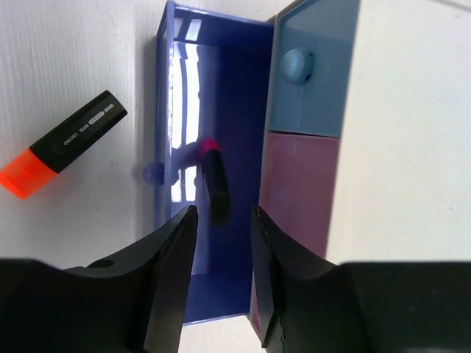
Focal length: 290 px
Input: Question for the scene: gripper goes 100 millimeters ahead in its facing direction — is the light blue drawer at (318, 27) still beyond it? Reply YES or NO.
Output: NO
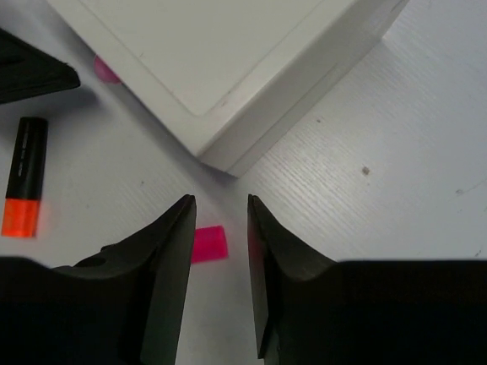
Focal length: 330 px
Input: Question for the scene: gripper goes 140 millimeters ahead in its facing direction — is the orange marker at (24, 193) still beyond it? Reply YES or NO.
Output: NO
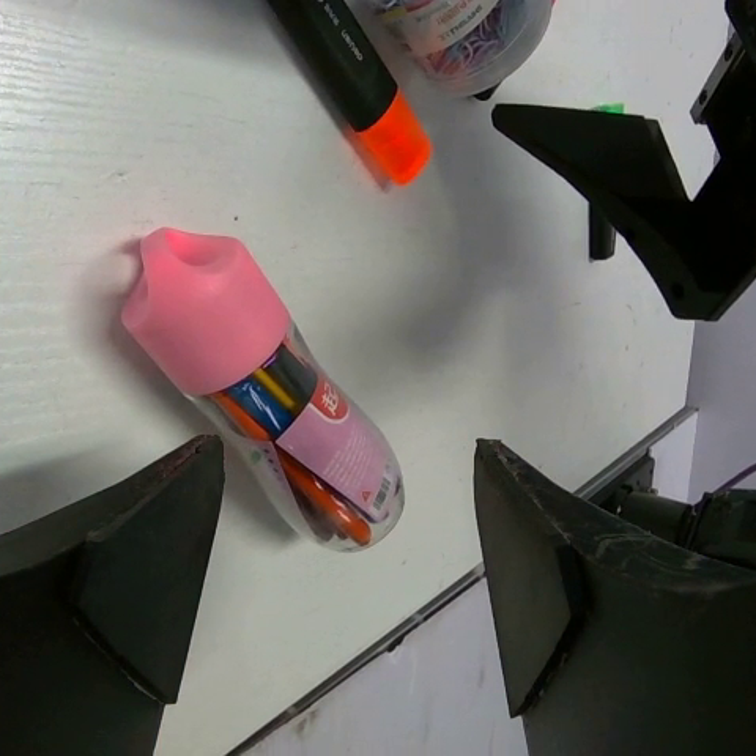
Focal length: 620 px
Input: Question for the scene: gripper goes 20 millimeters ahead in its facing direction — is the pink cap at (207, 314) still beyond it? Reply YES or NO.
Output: YES
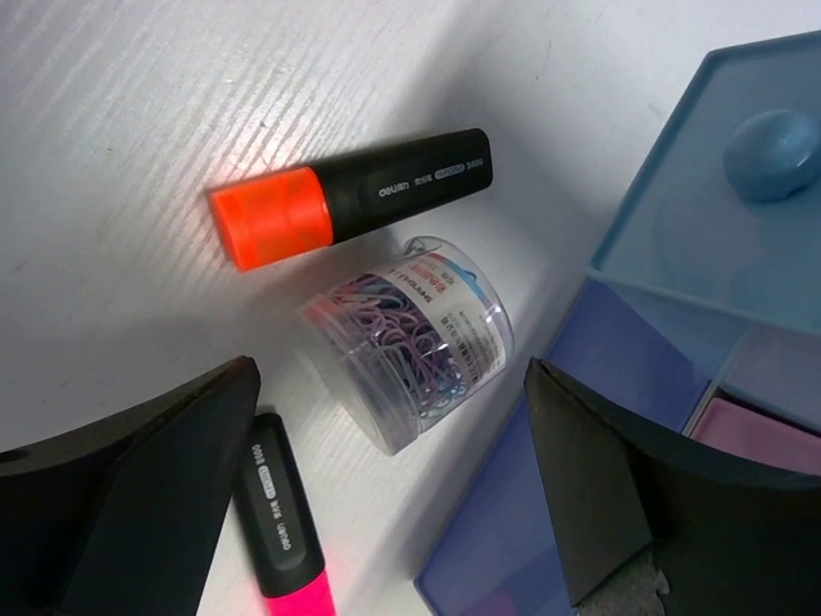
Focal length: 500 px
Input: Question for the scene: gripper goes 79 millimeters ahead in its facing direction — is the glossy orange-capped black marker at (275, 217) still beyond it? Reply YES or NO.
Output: NO
